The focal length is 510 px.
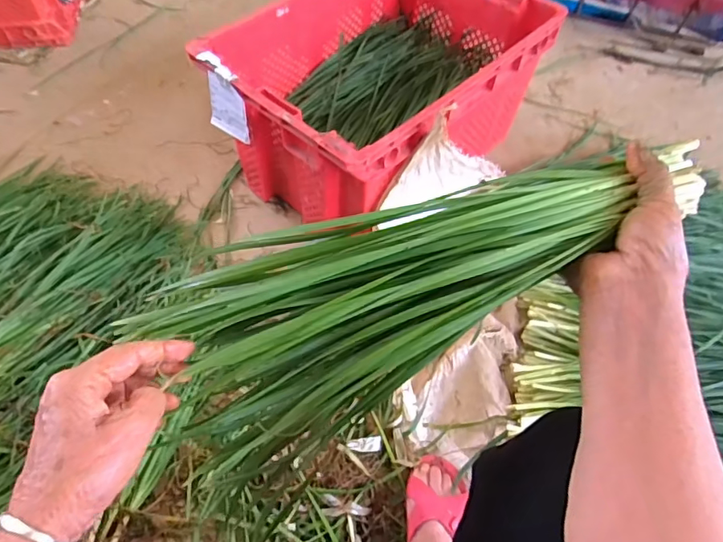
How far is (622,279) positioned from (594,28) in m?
1.628

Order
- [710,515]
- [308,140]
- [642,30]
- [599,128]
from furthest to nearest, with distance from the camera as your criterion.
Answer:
[642,30] > [599,128] > [308,140] > [710,515]

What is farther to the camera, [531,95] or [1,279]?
[531,95]

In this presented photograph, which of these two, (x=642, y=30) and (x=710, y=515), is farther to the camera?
(x=642, y=30)

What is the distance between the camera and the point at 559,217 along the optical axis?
1.202 ft

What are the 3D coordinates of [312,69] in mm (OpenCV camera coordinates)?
(-115, -461, 1187)

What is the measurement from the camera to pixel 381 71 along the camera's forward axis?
1146mm

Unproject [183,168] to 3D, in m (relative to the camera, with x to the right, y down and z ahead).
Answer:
(-0.414, -0.238, 1.183)

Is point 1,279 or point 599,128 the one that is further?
point 599,128

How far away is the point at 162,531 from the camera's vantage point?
2.450 feet

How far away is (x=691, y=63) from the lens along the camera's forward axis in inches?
63.28

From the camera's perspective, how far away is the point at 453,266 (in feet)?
1.197

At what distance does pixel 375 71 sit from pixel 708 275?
2.544 feet

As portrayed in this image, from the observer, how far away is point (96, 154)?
1194mm

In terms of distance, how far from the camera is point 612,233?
37.8 centimetres

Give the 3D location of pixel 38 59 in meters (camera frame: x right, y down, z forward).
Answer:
(-0.899, -0.588, 1.412)

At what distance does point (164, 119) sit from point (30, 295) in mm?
610

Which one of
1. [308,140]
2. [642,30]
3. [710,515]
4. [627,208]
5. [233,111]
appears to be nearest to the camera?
[710,515]

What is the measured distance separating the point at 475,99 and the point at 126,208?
0.717 m

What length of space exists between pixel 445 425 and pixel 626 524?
1.836ft

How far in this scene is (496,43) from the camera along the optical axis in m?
1.159

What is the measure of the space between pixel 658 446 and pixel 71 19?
1.771 m

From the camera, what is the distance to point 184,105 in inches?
51.48
